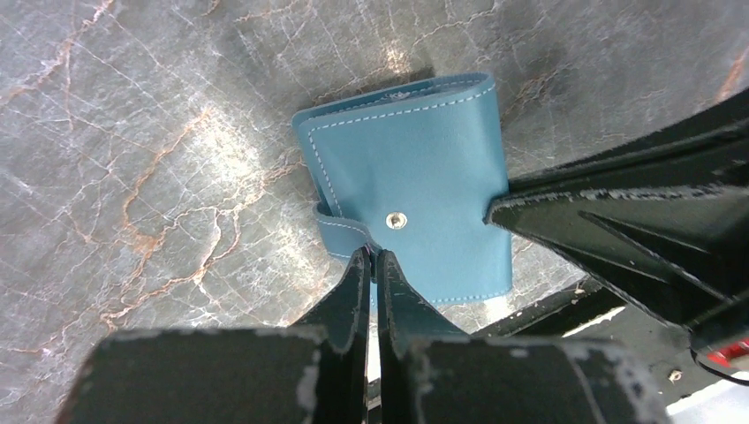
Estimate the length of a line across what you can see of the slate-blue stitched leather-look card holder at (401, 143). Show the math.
Physical size ≈ 8.4 cm
Opposite edges: (315, 208), (507, 182)
Apparent size = √((507 − 315)² + (208 − 182)²) = 194 px
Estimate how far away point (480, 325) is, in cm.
22.7
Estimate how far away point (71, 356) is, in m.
0.188
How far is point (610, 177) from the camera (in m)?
0.128
